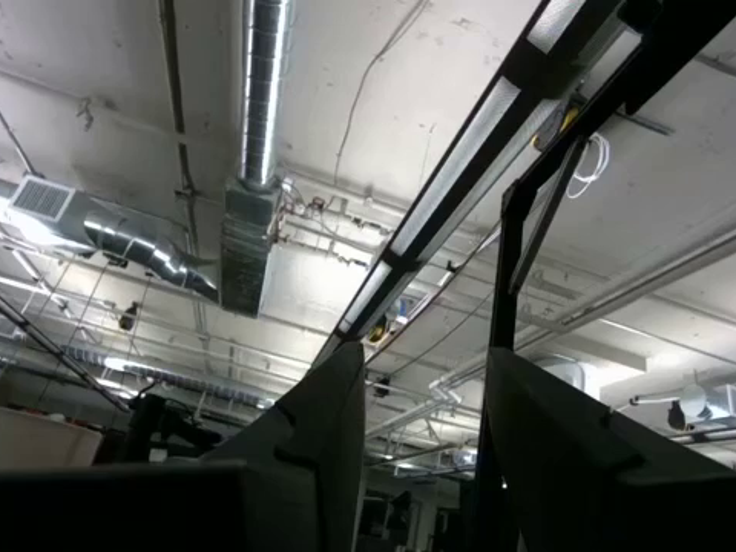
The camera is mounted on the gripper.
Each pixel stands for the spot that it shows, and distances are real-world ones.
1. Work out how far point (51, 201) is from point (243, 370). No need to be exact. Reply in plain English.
Just about 2.8 meters.
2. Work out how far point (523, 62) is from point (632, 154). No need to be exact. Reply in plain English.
Just about 1.2 meters.
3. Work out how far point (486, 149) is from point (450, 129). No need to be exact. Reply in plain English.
Just about 0.9 meters.
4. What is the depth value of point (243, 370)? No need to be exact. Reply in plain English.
It's about 5.5 meters away.
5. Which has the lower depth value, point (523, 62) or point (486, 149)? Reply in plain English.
Point (523, 62) is the nearer one.
